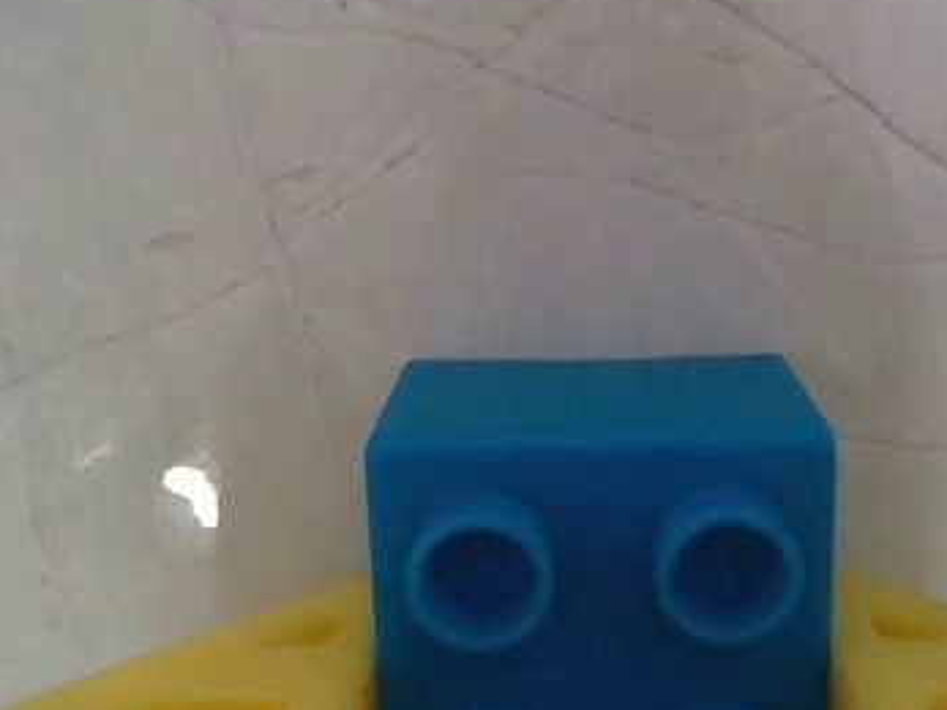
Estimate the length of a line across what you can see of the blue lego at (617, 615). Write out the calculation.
Actual span ≈ 3.1 cm
Opposite edges: (375, 615), (831, 615)
Span in pixels = 831 - 375 = 456 px
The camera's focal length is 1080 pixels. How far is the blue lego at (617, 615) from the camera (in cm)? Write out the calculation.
Depth = focal length · actual span / span in pixels = 1080 · 3.1 / 456 = 7.3 cm
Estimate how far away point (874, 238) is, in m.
0.089
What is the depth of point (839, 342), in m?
0.090
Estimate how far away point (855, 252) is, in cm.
8.9
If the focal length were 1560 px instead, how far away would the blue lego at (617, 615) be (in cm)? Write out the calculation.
Depth = focal length · actual span / span in pixels = 1560 · 3.1 / 456 = 10.6 cm
